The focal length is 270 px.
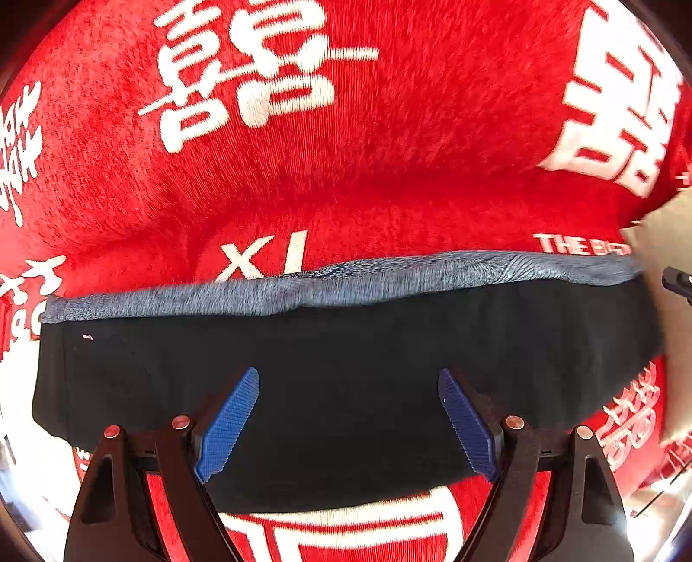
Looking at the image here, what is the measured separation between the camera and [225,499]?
15.3cm

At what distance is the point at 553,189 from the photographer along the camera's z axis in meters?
0.224

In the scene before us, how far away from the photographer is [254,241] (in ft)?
0.810

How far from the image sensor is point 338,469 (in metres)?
0.163

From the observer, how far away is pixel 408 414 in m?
0.174

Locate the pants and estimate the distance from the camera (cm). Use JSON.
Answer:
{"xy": [346, 389], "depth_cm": 18.3}

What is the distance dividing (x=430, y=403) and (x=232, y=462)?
0.524 ft

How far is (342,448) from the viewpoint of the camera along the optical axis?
0.551ft

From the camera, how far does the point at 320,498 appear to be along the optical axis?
6.17 inches

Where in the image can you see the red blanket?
(389, 173)

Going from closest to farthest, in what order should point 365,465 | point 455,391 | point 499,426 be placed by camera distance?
point 499,426, point 455,391, point 365,465

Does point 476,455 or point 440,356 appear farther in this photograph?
point 440,356

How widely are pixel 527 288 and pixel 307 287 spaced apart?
7.67 inches

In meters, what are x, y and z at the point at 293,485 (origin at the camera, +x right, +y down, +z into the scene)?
(-0.041, 0.142, 0.159)

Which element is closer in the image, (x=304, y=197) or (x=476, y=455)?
(x=476, y=455)

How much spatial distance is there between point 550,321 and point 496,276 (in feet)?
0.237

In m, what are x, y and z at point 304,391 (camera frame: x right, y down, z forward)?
(-0.032, 0.071, 0.185)

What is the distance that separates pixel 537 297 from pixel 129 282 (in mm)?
443

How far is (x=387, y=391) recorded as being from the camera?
0.181 meters
